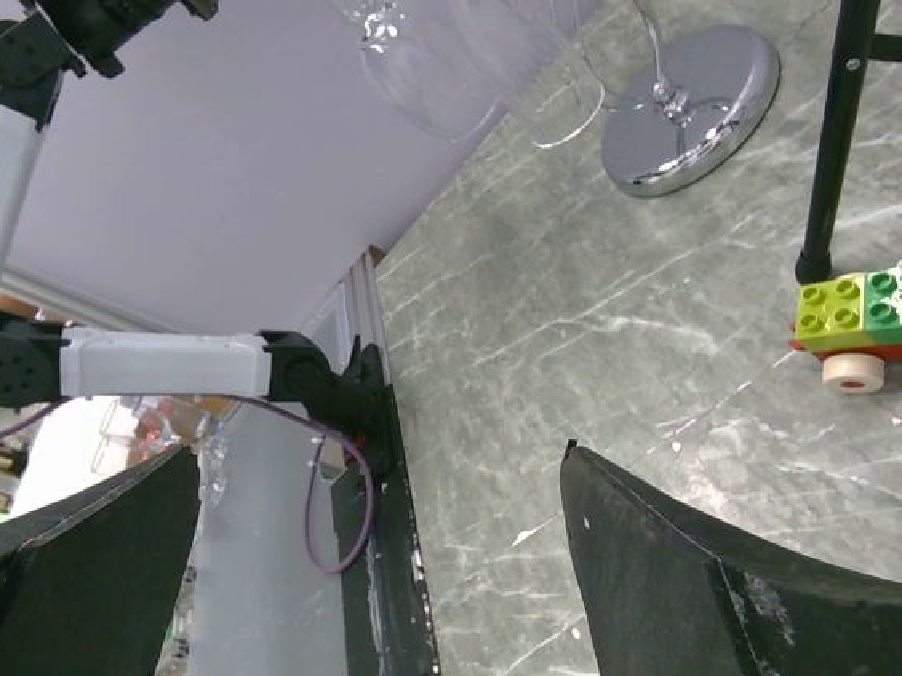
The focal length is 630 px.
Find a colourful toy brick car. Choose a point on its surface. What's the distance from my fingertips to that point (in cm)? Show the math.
Where the fingertips would meet: at (379, 458), depth ≈ 14.9 cm
Colourful toy brick car: at (846, 315), depth ≈ 31.5 cm
Ahead = object depth − fingertip depth = 31.5 − 14.9 = 16.6 cm
Right of the fingertips ≈ 23.1 cm
Down from the fingertips ≈ -5.1 cm
Straight-line distance = √(ahead² + right² + down²) = √(16.6² + 23.1² + (-5.1)²) = 28.9 cm
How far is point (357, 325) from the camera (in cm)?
86.6
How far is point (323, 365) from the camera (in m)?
0.667
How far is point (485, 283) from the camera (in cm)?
66.4
